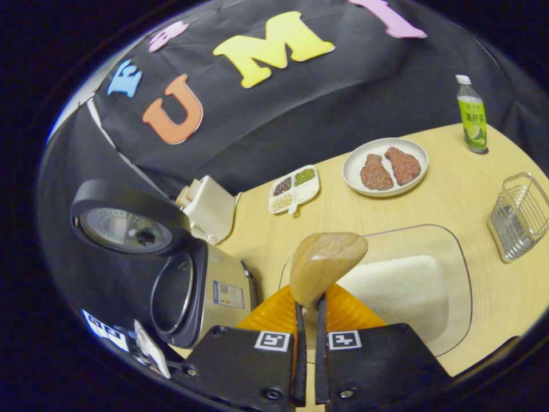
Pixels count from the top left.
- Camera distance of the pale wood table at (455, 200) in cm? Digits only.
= 20.3
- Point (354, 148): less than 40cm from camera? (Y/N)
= N
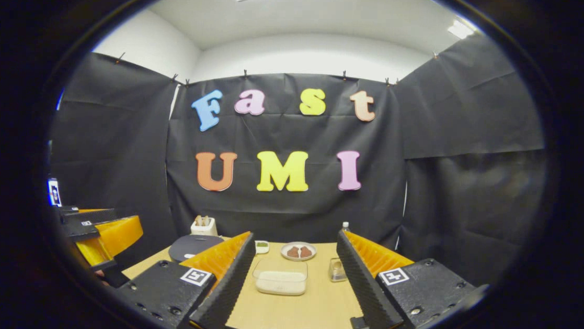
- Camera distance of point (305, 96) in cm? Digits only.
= 125.1
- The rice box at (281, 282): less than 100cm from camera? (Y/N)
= Y
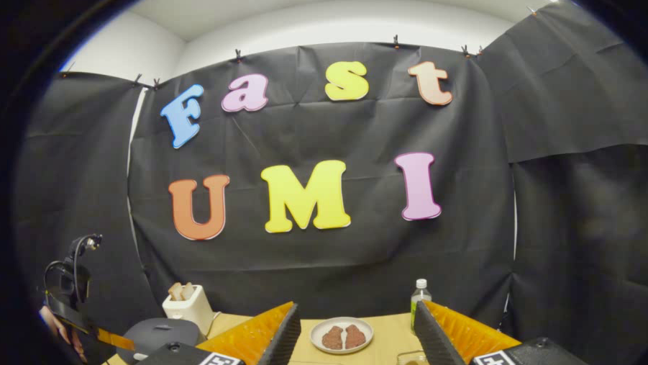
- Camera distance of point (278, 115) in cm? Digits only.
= 100.8
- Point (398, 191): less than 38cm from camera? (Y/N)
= N
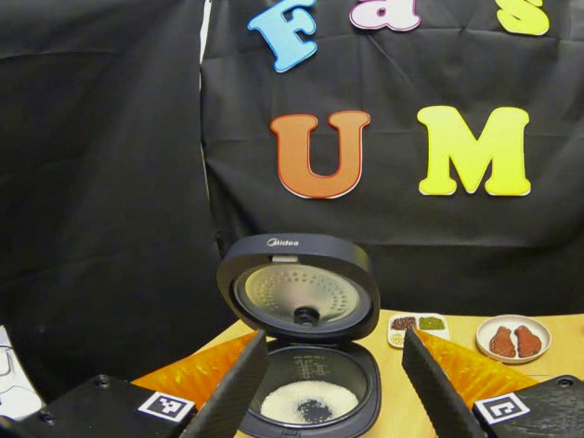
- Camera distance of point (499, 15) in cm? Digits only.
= 49.2
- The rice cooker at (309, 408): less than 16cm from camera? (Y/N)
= N
